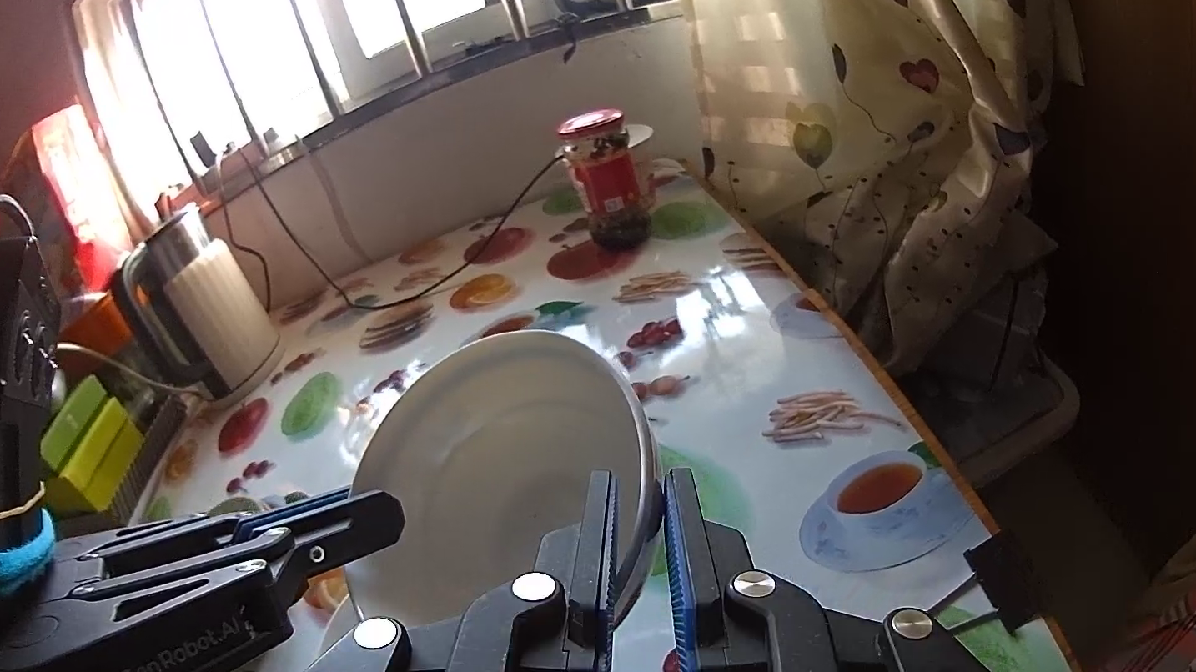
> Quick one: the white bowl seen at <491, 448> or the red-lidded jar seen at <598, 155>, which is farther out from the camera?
The red-lidded jar is the farther one.
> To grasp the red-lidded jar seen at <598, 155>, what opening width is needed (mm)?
About 63 mm, judging by the image.
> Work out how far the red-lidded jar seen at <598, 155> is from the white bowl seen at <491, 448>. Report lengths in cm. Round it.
Roughly 36 cm in a straight line.
